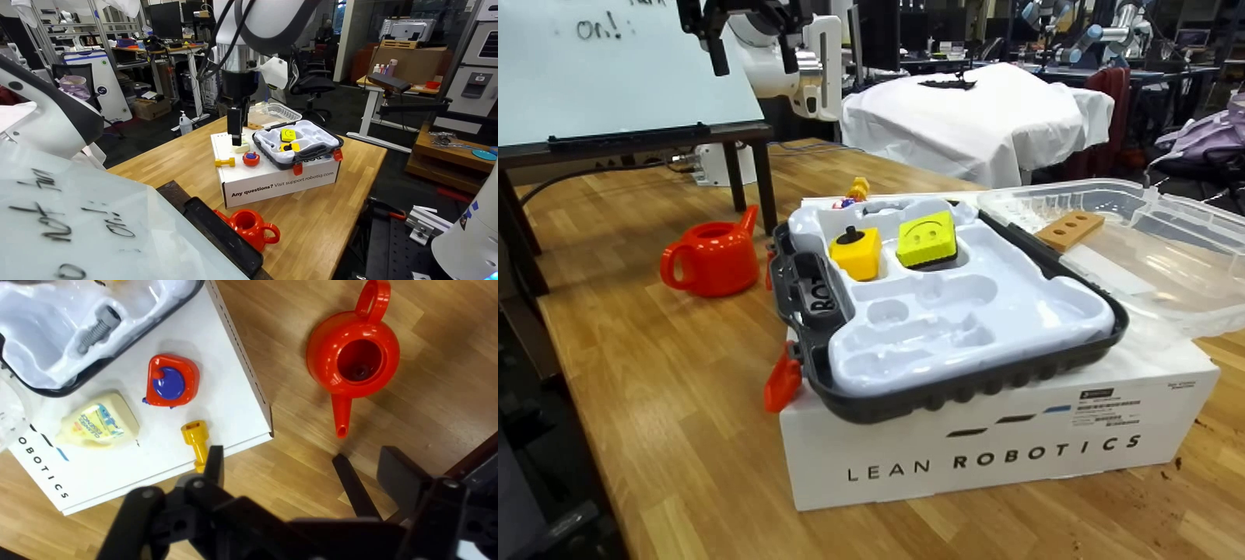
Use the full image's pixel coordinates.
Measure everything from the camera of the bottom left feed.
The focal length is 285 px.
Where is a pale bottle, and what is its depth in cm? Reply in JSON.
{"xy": [99, 422], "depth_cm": 31.7}
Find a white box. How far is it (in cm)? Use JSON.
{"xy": [156, 447], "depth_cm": 36.1}
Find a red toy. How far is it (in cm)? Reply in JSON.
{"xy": [172, 383], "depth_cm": 29.4}
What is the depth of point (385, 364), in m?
0.334
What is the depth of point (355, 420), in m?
0.448
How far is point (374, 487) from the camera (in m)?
0.493
